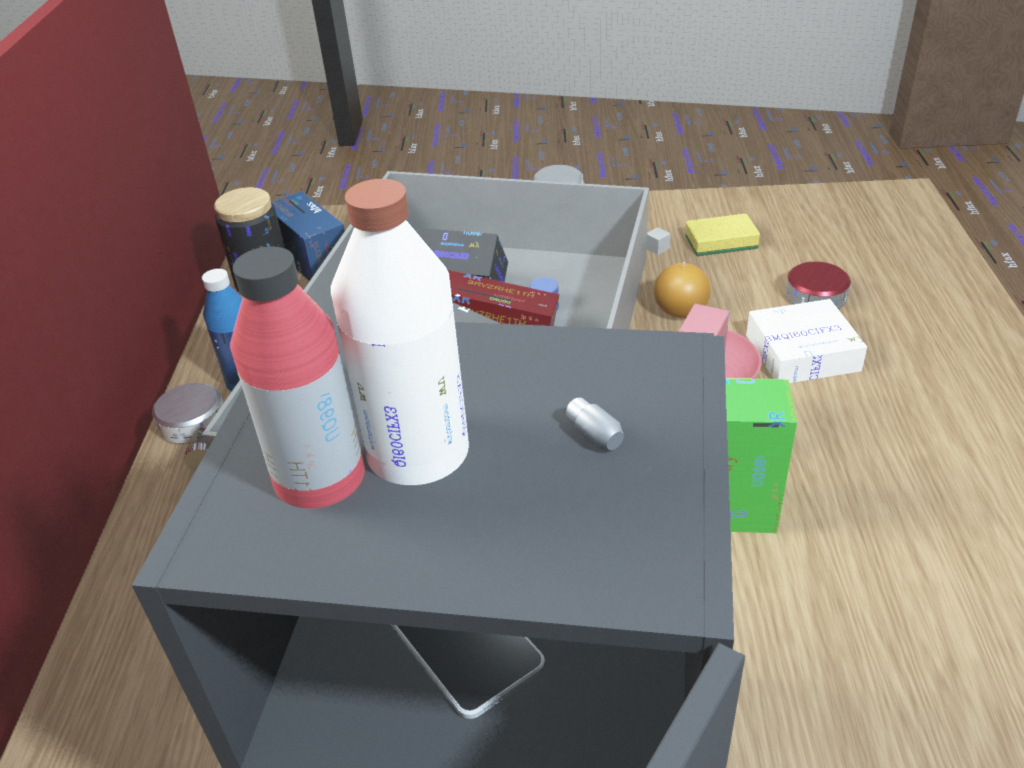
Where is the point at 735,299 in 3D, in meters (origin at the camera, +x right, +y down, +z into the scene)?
(0.318, -0.120, 1.357)

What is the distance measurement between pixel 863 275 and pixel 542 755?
3.240 ft

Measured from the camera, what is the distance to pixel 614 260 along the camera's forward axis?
144.7 centimetres

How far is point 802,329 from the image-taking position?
4.030ft

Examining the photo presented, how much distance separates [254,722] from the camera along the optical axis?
2.136ft

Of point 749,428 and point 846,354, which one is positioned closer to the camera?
point 749,428

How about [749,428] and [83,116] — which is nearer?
[749,428]

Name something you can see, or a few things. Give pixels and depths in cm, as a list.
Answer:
- bottle (399, 341): 49.2 cm
- box (307, 231): 140.7 cm

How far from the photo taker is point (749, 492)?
0.987 m

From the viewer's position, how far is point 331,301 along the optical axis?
50.99 inches

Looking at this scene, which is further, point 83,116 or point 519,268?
point 519,268

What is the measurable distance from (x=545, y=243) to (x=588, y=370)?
0.864 meters

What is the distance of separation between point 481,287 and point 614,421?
72.0 centimetres

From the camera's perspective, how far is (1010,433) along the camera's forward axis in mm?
1119

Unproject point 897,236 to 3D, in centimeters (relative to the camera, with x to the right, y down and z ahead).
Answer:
(59.0, -22.6, 145.9)

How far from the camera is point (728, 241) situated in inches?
56.58

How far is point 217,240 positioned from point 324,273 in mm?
447

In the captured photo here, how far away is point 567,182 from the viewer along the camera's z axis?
1.421 meters
